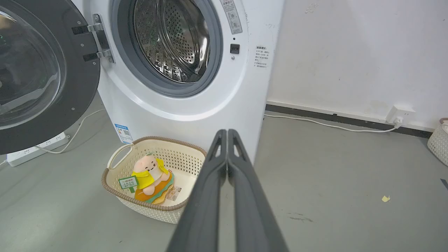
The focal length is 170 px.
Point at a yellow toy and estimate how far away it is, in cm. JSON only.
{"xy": [154, 177], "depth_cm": 55.4}
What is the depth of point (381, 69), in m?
0.773
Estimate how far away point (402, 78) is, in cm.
76.3
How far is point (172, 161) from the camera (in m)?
0.676
